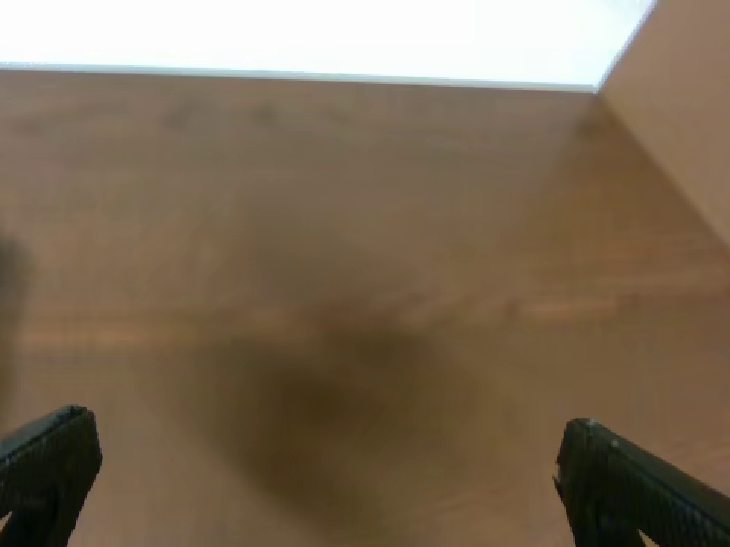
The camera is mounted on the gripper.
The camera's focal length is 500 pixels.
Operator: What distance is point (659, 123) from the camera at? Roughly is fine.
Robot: Approximately 24in
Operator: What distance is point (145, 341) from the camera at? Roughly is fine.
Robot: Approximately 13in
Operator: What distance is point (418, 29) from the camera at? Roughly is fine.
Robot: Approximately 22in
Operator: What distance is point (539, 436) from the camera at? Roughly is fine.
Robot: Approximately 14in
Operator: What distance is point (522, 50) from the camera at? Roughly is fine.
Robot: Approximately 24in
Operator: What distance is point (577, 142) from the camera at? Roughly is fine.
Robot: Approximately 24in
